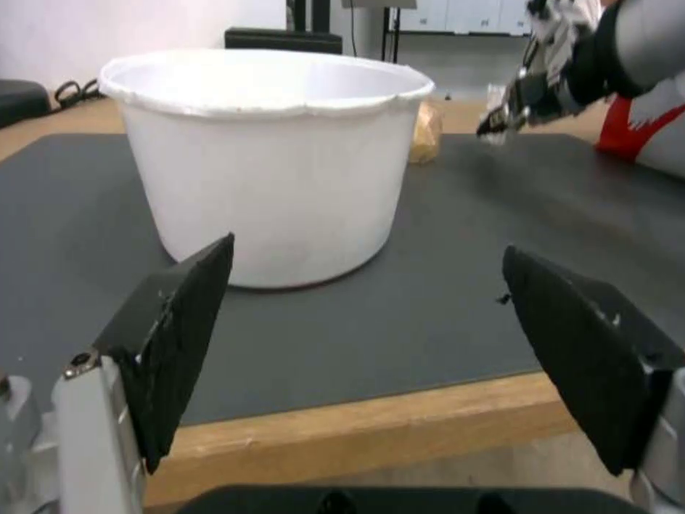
Looking at this photo, what's the depth of pixel <305, 122>?
Answer:
17.2 cm.
In this picture, how far from the camera is pixel <424, 147>?
Answer:
41.4 cm.
Distance of pixel <267, 236> from camera < 10 cm?
Answer:
No.
